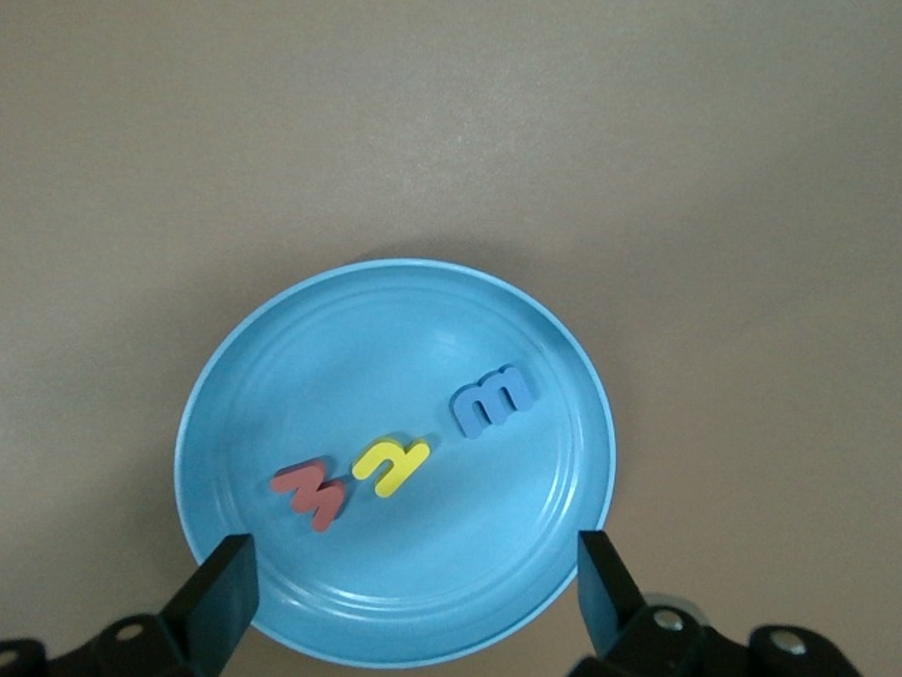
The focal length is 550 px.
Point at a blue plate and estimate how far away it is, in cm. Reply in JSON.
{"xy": [424, 574], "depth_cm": 27.5}
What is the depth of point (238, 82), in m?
0.226
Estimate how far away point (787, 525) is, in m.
0.303
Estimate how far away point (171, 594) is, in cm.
26.7
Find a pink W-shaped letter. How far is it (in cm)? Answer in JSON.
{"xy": [314, 494], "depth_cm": 25.5}
